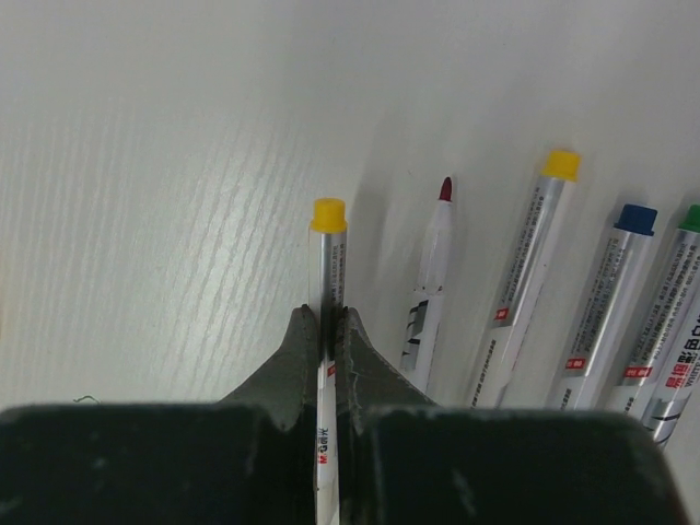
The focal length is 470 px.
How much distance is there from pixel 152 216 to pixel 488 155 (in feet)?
0.377

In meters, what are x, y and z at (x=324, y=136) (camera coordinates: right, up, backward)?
(-0.008, 0.041, -0.152)

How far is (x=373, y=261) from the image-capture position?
158mm

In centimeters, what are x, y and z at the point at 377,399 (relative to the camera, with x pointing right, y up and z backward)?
(0.5, -2.3, -7.9)

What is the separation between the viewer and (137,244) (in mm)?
167

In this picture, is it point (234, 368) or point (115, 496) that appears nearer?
point (115, 496)

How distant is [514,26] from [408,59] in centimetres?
3.2

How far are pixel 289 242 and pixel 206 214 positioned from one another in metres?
0.031

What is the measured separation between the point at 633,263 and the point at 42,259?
20.2 cm

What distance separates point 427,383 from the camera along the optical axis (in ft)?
0.527

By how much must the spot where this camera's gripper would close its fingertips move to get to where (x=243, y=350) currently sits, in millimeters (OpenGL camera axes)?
(-32, -15, -20)

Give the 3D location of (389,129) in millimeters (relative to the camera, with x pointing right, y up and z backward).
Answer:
(12, 42, -149)

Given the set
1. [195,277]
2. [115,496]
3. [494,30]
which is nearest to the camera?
[115,496]

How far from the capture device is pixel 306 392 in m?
0.082

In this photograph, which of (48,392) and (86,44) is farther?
(48,392)

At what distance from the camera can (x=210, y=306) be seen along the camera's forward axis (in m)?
0.168

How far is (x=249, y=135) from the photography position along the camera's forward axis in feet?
0.509

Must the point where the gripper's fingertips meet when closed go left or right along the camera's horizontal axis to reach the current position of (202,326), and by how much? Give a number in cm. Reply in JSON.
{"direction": "left", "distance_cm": 4.7}

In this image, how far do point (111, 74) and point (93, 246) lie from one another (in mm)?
61

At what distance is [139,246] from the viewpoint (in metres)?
0.167

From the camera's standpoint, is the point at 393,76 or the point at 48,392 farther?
the point at 48,392

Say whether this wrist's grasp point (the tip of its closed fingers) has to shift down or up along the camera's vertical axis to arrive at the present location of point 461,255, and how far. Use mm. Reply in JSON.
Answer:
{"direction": "up", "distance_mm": 20}

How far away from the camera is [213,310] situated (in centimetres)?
16.8

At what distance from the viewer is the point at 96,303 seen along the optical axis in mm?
174

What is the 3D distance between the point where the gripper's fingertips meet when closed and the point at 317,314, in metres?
0.015

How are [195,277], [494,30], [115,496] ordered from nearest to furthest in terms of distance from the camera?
[115,496] < [494,30] < [195,277]

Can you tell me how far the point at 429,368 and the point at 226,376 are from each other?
73 millimetres
